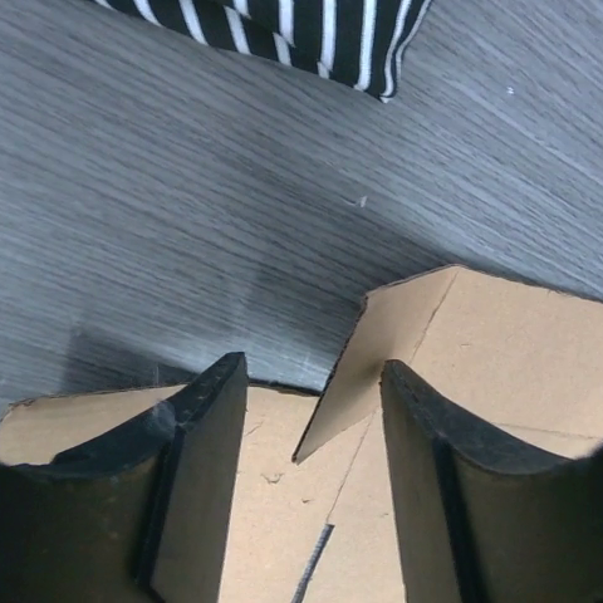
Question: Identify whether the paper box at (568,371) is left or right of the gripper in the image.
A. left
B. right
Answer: B

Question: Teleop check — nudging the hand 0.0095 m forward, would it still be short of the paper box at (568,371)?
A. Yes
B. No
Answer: A

